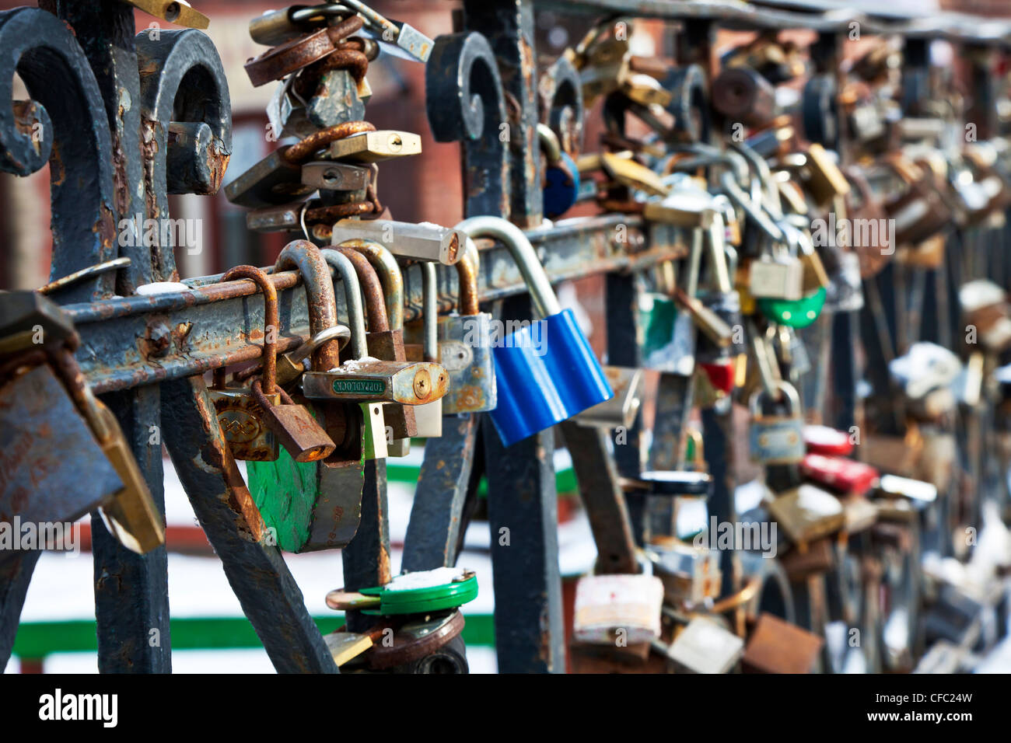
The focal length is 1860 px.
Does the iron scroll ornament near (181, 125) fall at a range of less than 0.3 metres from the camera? No
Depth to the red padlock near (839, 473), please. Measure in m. 1.47 metres
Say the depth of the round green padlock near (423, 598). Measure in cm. 84 centimetres
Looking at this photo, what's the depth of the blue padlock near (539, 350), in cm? 89 centimetres
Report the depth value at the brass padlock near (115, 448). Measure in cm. 63 centimetres
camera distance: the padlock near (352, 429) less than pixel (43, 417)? No
